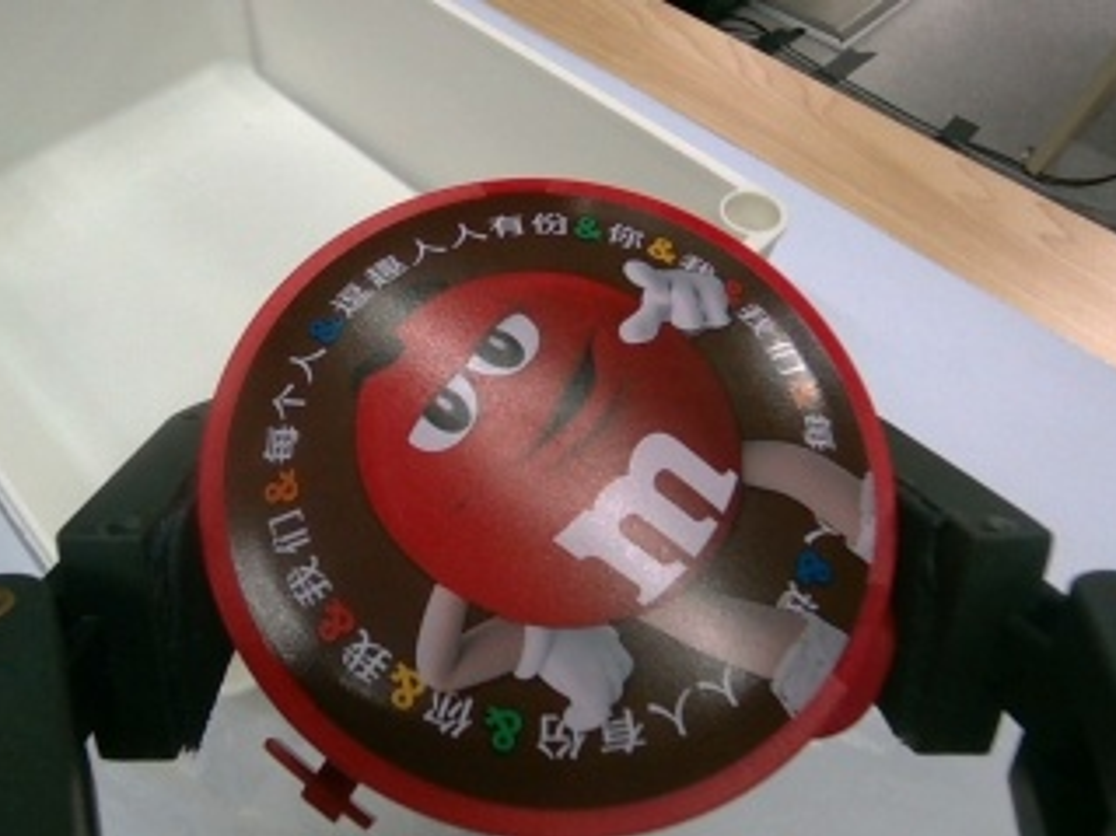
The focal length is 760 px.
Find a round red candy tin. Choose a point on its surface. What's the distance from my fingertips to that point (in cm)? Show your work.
Where the fingertips would meet: at (534, 463), depth ~ 11.2 cm
Round red candy tin: at (540, 487), depth ~ 7.6 cm
Ahead = object depth - fingertip depth = 7.6 - 11.2 = -3.6 cm
Right of the fingertips ~ -0.2 cm
Down from the fingertips ~ 0.0 cm
Distance = sqrt(ahead**2 + right**2 + down**2) = sqrt((-3.6)**2 + (-0.2)**2 + 0.0**2) = 3.6 cm
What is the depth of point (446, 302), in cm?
8.4
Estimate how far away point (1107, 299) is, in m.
0.32
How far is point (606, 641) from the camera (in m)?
0.07
